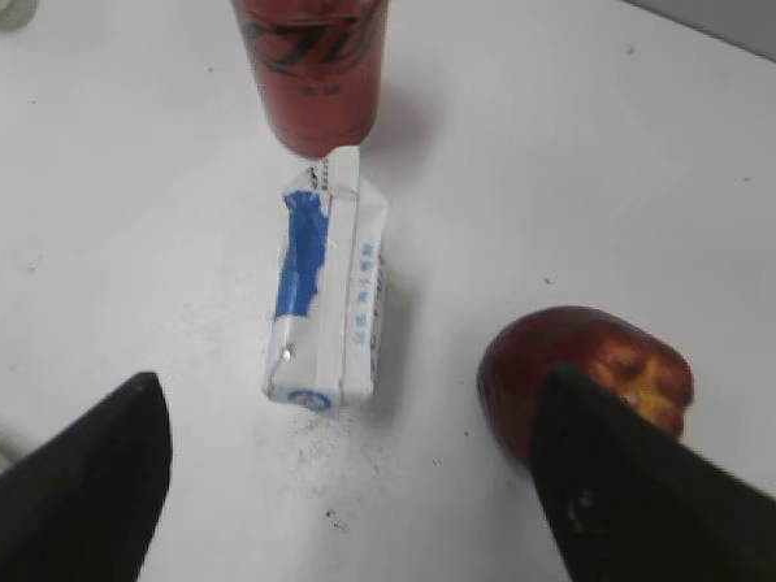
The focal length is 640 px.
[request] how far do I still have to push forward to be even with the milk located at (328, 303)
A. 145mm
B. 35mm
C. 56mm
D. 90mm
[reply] C
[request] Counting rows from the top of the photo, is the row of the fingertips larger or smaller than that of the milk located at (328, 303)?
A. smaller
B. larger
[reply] B
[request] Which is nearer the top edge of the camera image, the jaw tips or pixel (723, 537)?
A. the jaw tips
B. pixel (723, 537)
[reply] A
